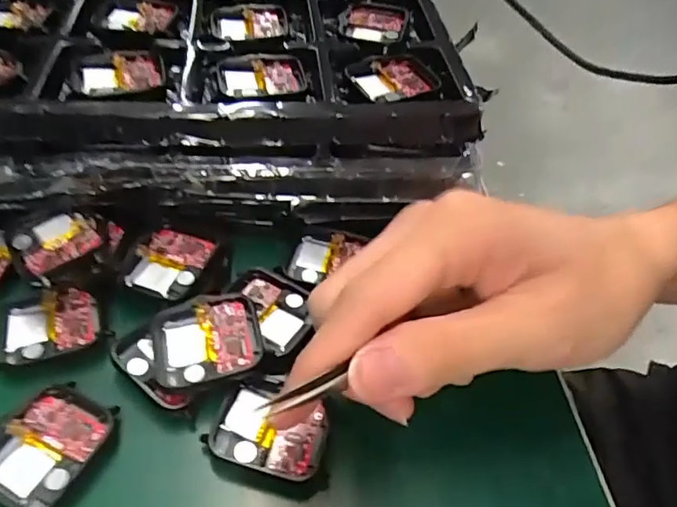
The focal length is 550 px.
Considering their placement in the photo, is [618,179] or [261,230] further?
[618,179]

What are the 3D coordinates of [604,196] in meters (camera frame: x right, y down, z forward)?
(0.636, -0.138, 1.343)

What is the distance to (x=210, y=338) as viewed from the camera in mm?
222

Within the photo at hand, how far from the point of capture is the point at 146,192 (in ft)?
0.808

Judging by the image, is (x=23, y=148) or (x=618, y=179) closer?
(x=23, y=148)

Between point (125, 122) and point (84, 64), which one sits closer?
point (125, 122)

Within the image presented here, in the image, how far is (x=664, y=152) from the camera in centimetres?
130.7

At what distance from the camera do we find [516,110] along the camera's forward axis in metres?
1.642

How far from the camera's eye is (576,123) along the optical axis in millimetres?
1686

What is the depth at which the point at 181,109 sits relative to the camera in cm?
23.7

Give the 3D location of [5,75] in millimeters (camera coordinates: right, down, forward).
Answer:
(-156, -83, 251)

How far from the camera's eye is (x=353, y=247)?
0.274 metres

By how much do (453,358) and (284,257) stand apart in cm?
12.6

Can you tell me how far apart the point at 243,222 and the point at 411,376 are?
130 millimetres

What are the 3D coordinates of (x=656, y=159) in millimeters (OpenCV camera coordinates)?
(749, -222, 1323)

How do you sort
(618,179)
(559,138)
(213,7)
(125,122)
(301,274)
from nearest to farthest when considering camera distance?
1. (125,122)
2. (301,274)
3. (213,7)
4. (618,179)
5. (559,138)

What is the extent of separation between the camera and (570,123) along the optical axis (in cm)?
168.7

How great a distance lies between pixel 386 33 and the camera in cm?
31.3

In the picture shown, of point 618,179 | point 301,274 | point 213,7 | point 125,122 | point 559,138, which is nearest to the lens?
point 125,122

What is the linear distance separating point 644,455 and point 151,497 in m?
0.314

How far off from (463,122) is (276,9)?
13.7cm

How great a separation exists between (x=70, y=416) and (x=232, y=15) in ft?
0.751

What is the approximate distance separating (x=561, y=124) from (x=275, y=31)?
1.575 m
